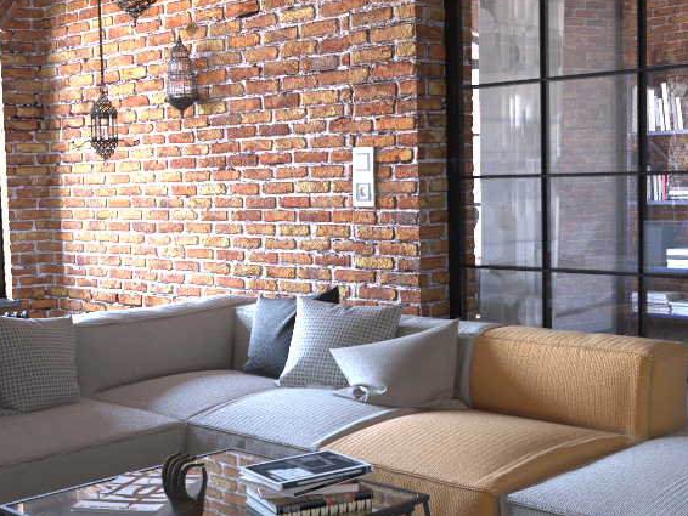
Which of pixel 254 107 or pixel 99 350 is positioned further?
pixel 254 107

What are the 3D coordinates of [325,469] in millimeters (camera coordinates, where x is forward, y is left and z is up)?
(2587, 45, -509)

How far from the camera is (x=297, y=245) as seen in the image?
16.4 feet

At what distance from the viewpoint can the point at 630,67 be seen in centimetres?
397

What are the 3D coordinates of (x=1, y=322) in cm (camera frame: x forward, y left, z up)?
(384, 122, -23)

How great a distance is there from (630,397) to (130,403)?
1.85 meters

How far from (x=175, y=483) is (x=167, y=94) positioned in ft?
11.4

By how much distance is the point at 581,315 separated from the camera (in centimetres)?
419

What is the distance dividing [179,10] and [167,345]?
190cm

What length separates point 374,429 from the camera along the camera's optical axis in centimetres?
344

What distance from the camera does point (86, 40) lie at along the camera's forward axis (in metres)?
6.10

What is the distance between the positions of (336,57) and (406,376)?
1.65m

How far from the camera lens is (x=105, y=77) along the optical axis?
6.00m

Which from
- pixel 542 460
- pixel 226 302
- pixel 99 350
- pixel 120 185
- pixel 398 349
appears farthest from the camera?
pixel 120 185

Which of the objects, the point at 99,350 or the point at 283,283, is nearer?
the point at 99,350

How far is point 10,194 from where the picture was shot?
6.42m

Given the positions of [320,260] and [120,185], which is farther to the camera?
[120,185]

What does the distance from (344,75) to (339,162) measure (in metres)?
0.38

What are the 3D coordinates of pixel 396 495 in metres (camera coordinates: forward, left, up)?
(2.68, -0.13, -0.59)

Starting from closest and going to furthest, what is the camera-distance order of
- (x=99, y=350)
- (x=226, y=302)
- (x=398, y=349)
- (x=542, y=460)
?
(x=542, y=460) < (x=398, y=349) < (x=99, y=350) < (x=226, y=302)

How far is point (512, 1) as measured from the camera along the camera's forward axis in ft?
14.1

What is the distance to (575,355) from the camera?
3.58 meters

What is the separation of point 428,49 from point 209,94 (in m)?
1.36
